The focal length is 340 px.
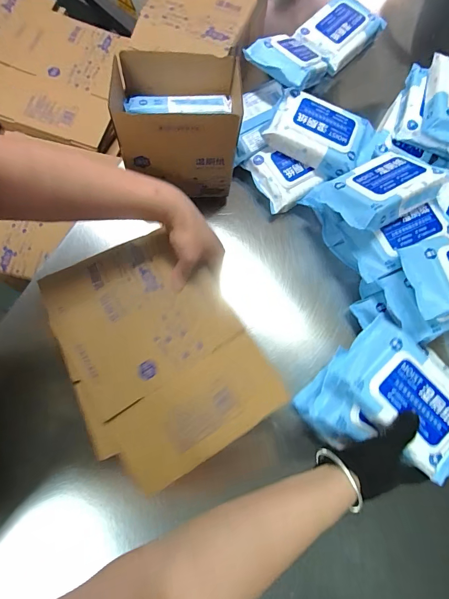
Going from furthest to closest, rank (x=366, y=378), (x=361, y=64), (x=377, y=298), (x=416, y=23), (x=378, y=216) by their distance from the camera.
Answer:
(x=361, y=64), (x=416, y=23), (x=377, y=298), (x=378, y=216), (x=366, y=378)

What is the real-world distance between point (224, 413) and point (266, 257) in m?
0.305

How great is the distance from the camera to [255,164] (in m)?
0.558

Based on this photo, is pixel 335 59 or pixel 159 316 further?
pixel 335 59

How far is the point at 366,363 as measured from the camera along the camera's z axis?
0.425 meters

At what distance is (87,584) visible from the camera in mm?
271

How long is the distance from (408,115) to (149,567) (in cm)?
68.6

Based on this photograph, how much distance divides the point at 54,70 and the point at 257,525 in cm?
78.5

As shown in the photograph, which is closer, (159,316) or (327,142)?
(159,316)

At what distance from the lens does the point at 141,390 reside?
0.424 metres

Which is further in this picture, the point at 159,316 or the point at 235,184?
the point at 235,184

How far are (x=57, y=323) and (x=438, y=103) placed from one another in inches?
24.77

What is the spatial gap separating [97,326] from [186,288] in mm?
125

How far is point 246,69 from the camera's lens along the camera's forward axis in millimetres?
611

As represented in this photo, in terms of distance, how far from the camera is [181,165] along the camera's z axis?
482 mm

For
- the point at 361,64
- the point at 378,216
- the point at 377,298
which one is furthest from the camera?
the point at 361,64

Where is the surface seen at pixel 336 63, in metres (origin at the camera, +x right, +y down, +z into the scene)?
(0.205, -0.432, 0.626)

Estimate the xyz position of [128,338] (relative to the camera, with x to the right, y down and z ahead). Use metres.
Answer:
(-0.123, 0.049, 0.438)

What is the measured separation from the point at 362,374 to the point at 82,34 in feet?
2.544

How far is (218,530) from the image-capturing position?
0.314 m

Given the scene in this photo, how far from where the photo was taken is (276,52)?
0.540 m

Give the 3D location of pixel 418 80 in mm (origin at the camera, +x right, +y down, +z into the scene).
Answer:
(327, -370, 577)

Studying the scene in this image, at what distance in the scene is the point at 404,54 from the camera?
93.7 cm
